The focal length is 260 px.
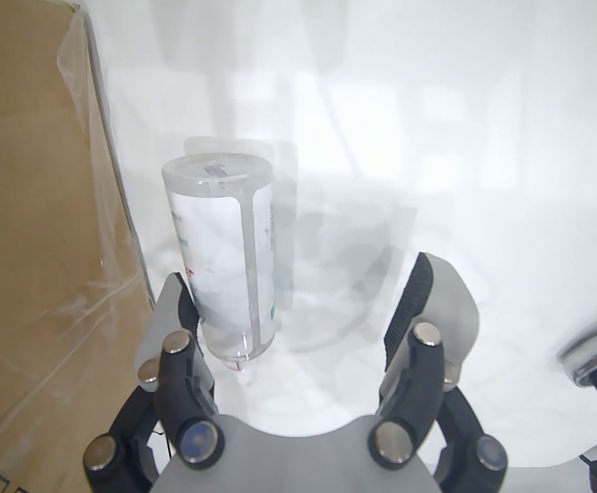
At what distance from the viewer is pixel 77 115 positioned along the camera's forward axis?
0.10m

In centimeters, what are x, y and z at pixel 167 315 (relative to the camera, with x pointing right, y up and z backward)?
(-5.0, -2.7, -9.9)

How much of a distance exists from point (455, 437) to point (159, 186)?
15.4 centimetres

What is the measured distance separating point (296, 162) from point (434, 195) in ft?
0.21

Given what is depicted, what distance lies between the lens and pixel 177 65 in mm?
101

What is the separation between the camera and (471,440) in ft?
0.21

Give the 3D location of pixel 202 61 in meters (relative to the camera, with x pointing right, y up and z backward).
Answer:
(-0.037, 0.070, -0.099)

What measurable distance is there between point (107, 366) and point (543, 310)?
251mm

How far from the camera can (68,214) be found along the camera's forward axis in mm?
108

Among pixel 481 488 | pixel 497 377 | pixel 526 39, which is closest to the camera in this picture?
pixel 481 488

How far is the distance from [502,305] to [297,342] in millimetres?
131

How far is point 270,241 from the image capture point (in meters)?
0.11

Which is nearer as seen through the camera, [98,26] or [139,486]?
[139,486]

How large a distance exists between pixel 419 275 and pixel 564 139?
86 mm

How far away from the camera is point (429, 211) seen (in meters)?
0.12

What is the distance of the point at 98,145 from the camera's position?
0.12 metres

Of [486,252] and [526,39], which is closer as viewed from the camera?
[526,39]

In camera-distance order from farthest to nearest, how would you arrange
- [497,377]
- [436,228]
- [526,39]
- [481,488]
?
[497,377], [436,228], [526,39], [481,488]

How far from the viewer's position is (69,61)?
0.10 metres

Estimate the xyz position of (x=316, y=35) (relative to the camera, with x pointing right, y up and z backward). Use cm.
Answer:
(0.6, 7.5, -9.1)

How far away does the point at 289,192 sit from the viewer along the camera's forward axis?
125 millimetres

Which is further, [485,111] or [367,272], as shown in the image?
[367,272]

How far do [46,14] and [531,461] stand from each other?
1.641 ft
